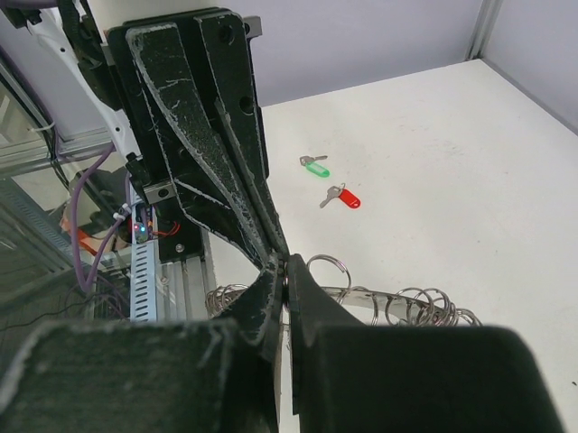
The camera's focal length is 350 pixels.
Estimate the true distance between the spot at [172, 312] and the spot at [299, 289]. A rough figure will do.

Somewhere around 45 centimetres.

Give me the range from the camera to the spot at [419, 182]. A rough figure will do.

61 centimetres, roughly.

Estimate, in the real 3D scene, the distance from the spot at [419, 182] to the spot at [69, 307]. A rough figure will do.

Approximately 99 centimetres.

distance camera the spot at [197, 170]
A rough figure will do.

19 centimetres.

